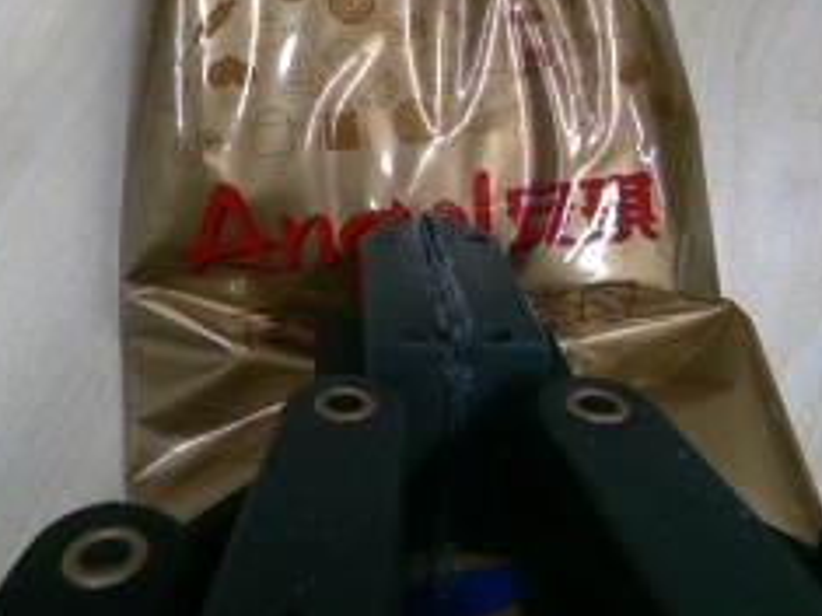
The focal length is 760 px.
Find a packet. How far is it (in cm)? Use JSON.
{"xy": [411, 61], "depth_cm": 9.3}
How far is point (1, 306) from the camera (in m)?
0.114
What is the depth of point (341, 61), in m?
0.092
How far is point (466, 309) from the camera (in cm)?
7.8
